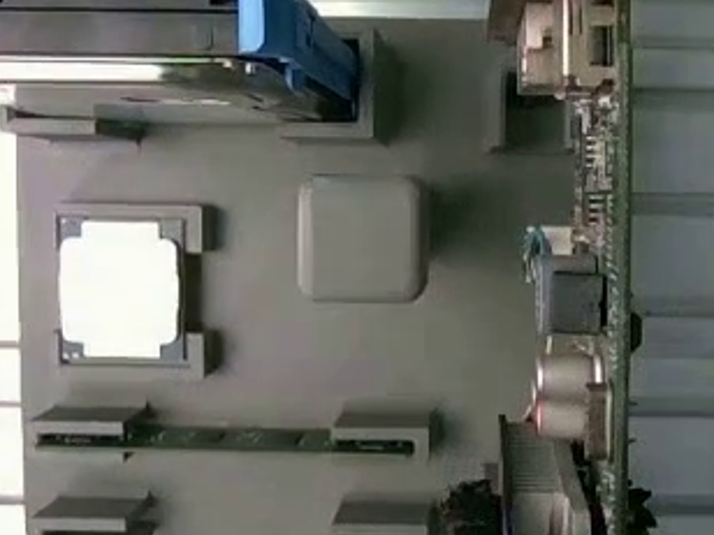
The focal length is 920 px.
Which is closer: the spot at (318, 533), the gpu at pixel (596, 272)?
The gpu at pixel (596, 272)

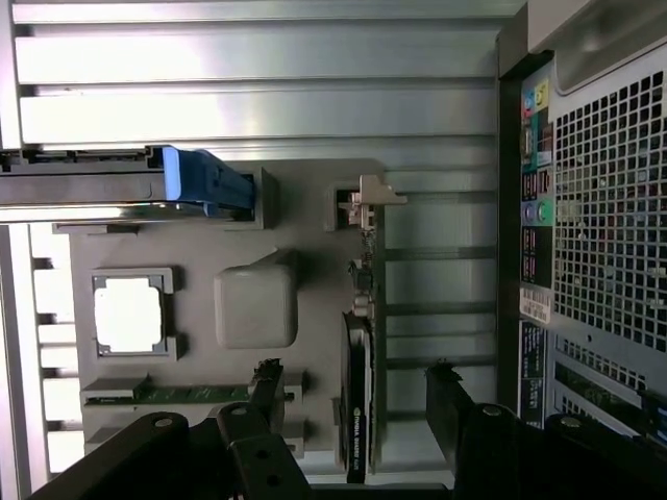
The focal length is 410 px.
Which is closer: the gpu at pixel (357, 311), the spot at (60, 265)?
The gpu at pixel (357, 311)

